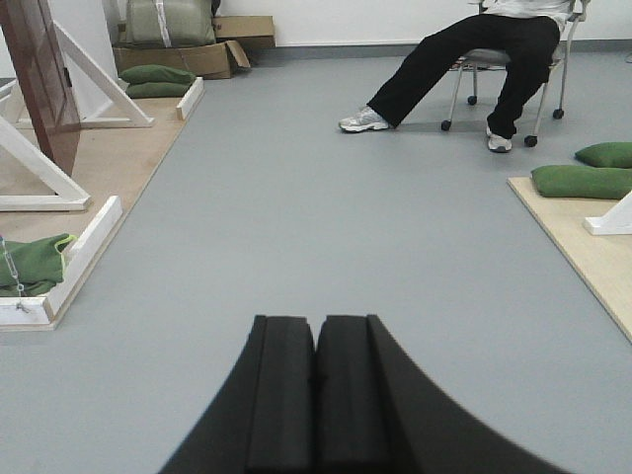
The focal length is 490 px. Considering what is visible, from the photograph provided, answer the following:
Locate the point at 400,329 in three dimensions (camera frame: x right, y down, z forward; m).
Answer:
(0.241, 0.308, 1.387)

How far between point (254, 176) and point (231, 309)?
0.918 metres

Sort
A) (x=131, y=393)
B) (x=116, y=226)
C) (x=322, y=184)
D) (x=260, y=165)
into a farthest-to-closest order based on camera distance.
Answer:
1. (x=260, y=165)
2. (x=322, y=184)
3. (x=116, y=226)
4. (x=131, y=393)

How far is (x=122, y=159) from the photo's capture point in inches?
95.46

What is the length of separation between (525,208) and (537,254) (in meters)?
0.318

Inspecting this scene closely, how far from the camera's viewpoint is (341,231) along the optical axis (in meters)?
1.844

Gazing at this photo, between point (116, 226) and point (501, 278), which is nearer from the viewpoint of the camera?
point (501, 278)

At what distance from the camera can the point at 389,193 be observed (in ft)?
6.882

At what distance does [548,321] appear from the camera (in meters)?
1.407

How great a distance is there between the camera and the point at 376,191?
211.7cm

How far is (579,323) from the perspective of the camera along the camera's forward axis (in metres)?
1.397

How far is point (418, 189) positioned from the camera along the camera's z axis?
2.119m

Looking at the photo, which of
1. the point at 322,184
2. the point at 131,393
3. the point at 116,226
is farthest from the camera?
the point at 322,184

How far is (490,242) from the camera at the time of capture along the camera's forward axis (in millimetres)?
1760

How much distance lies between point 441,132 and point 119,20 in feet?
9.208

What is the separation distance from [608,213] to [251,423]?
75.96 inches

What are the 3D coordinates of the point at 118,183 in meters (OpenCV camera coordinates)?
(-0.878, -0.167, 2.203)

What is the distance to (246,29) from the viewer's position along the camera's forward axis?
3768 millimetres

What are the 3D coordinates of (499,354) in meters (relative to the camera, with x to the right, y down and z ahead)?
(0.486, 0.353, 1.304)

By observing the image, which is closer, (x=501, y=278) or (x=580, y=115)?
(x=501, y=278)

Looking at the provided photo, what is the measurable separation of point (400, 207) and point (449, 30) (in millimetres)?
1076

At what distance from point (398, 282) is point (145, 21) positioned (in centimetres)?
286.4

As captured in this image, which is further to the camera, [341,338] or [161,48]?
[161,48]
